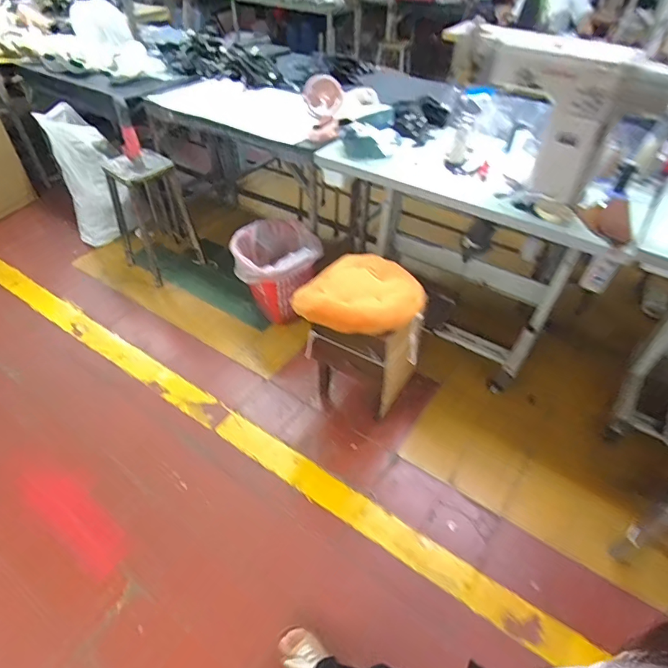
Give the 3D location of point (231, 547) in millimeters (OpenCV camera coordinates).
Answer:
(-315, 661, 1371)

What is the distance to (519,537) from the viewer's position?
1404 mm

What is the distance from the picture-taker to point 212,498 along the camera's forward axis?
1459 millimetres

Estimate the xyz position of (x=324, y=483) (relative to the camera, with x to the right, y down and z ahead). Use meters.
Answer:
(-0.032, 0.502, 1.488)

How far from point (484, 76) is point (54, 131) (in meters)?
1.864

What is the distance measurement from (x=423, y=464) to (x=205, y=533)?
2.466ft

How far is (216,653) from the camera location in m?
1.200

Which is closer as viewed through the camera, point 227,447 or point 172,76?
point 227,447

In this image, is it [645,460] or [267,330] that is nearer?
[645,460]

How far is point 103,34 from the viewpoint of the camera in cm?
222.1

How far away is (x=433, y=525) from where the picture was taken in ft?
4.622

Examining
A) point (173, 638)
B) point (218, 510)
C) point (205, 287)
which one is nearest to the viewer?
point (173, 638)

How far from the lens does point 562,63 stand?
1098 millimetres

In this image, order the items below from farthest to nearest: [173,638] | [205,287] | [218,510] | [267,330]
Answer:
[205,287]
[267,330]
[218,510]
[173,638]

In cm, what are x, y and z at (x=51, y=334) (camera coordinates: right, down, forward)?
(-123.7, 0.4, 194.6)

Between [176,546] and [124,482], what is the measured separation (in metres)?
0.281

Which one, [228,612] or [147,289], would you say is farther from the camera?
[147,289]

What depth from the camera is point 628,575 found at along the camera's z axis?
127.4 cm

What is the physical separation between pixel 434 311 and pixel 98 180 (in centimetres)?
175.6

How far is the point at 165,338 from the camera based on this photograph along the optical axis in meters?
2.120

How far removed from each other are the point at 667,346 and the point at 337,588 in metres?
1.432

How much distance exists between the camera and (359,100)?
1925mm

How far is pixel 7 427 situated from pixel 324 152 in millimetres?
1511
